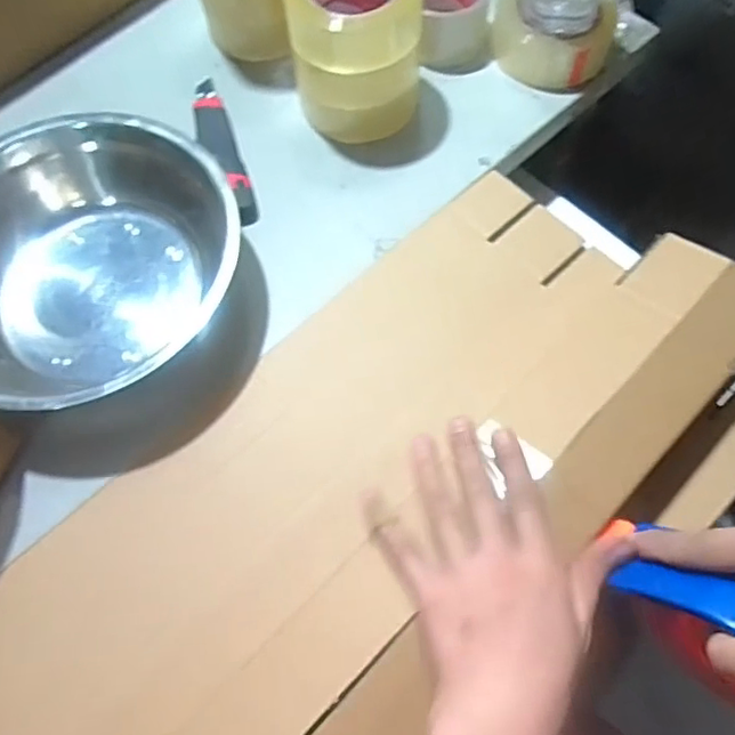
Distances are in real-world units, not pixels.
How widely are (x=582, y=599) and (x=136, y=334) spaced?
15.11 inches

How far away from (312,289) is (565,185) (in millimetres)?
489

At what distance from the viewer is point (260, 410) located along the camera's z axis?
510 millimetres

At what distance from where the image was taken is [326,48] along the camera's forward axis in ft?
1.721

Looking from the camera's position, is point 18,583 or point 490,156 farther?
point 490,156

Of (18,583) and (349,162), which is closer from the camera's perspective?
(18,583)

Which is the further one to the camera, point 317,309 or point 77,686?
point 317,309

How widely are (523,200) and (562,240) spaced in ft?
0.162

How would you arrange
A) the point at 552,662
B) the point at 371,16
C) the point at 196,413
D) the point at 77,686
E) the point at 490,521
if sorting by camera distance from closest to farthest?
the point at 552,662
the point at 490,521
the point at 77,686
the point at 371,16
the point at 196,413

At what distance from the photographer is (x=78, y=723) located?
1.334 feet

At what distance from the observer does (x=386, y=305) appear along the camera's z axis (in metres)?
0.544

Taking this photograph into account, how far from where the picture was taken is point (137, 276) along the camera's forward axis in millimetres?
550

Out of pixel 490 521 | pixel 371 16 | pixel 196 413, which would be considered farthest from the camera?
pixel 196 413

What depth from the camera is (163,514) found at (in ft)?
1.541

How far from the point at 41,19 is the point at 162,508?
1.645 ft

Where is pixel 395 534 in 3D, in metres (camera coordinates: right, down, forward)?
(0.017, 0.100, 0.388)

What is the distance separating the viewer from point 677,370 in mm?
434

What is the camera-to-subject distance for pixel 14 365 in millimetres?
513

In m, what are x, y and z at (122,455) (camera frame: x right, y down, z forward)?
(-0.209, 0.075, 0.555)

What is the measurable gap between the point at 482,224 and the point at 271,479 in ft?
0.918

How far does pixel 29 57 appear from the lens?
0.635 metres

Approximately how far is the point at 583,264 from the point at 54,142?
424mm

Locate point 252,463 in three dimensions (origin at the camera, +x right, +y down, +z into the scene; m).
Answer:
(-0.086, 0.073, 0.489)
